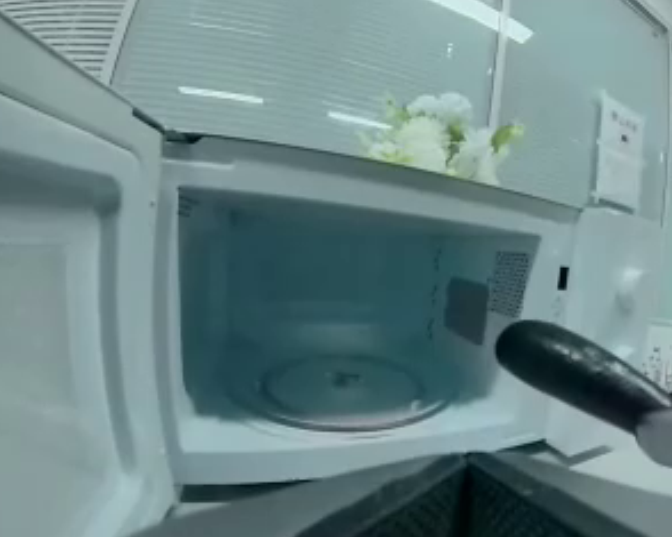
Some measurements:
### How far from the camera would you say the eggplant near [579, 366] is (mm)? Number only.
146

### What's the z-distance of the spot at pixel [600, 103] from the camera (mm)? Number only.
1022

### Quick one: depth of the open microwave near [323, 323] (mm)? Number only.
518

